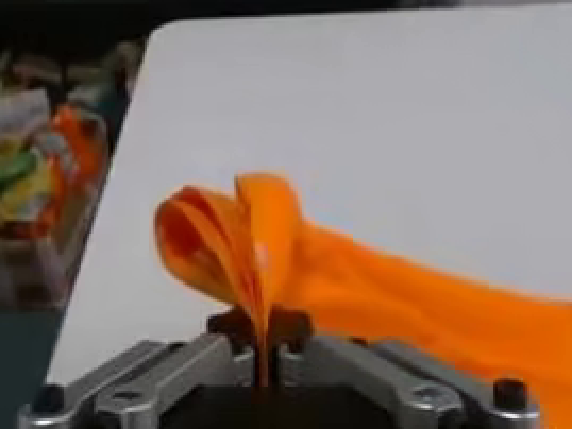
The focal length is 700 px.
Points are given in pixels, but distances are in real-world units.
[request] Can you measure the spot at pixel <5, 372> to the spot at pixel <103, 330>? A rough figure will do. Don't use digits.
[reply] Forty-six inches.
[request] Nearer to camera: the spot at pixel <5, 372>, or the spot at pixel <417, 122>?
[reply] The spot at pixel <417, 122>.
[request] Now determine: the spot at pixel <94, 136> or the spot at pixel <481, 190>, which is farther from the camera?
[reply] The spot at pixel <94, 136>.
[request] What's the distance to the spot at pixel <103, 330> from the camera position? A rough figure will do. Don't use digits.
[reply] Thirteen inches.
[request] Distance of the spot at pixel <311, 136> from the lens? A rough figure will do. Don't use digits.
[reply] Eighteen inches.
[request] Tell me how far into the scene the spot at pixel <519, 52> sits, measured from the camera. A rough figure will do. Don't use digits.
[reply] Twenty-one inches.
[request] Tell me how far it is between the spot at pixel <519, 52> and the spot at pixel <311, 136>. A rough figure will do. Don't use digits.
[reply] Seven inches.
